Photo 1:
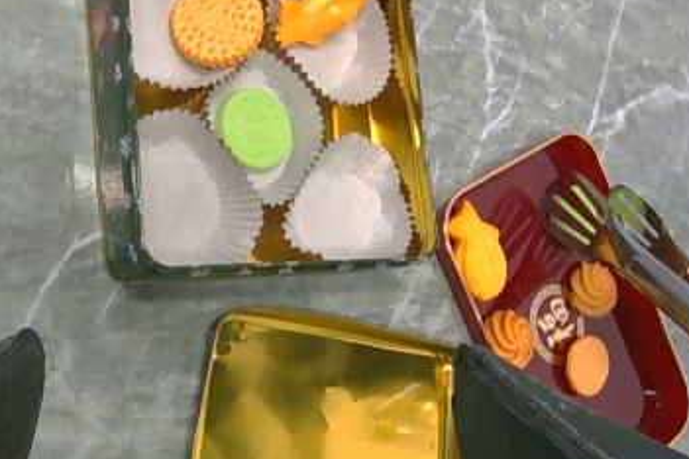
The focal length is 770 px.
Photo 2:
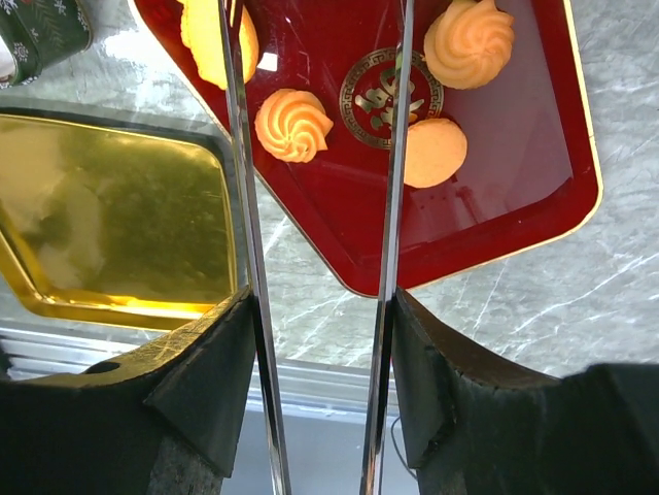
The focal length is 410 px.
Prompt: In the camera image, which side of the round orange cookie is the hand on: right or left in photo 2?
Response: left

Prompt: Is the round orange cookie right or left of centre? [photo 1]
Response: left

